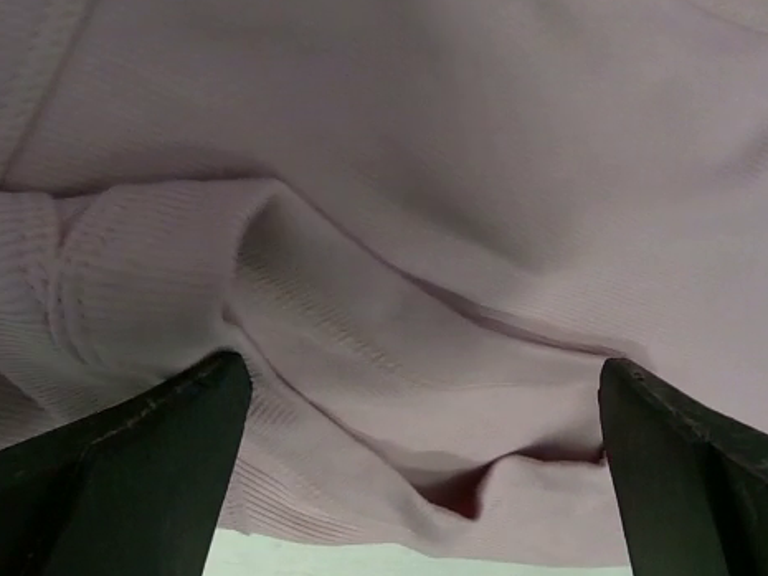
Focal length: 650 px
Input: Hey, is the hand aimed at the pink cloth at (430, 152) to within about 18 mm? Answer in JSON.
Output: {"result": false}
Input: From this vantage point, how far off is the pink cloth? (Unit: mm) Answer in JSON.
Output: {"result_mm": 136}
